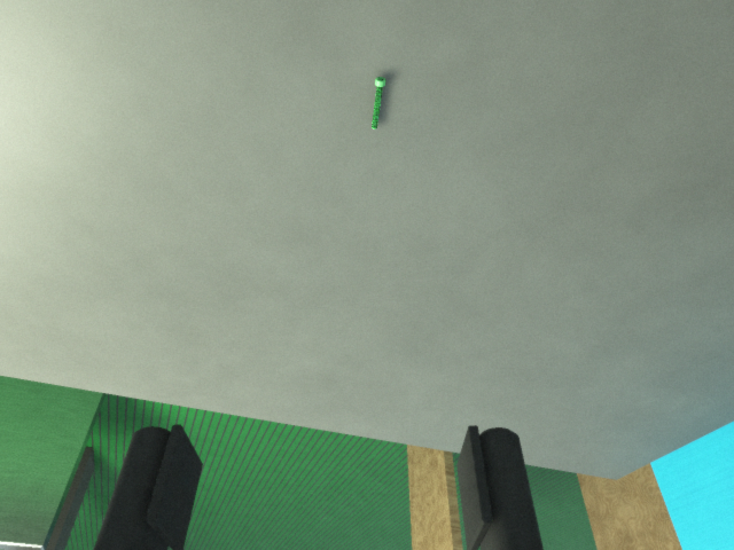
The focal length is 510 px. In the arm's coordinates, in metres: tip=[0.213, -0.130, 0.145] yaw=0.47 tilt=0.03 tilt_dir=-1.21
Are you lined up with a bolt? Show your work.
Bolt: pixel (377, 101)
Where the gripper would land: (348, 105)
Gap right in the image ≈ 0.014 m
Gap up in the image ≈ 0.004 m
Image right, in the arm's axes = (cos(yaw), sin(yaw)) = (cos(0.47), sin(0.47)) = (0.892, 0.453)
Image up, in the arm's axes = (-sin(yaw), cos(yaw)) = (-0.453, 0.892)
Move = gap right × image right + gap up × image up = 0.014 × (0.892, 0.453) + 0.004 × (-0.453, 0.892) = (0.011, 0.010) m
Goal = tip + move = (0.213, -0.130) + (0.011, 0.010) = (0.224, -0.120) m
Length of the move = √(0.011² + 0.010²) = 0.015 m
Lined up (within 0.02 m)? 0.015 < 0.02, so yes
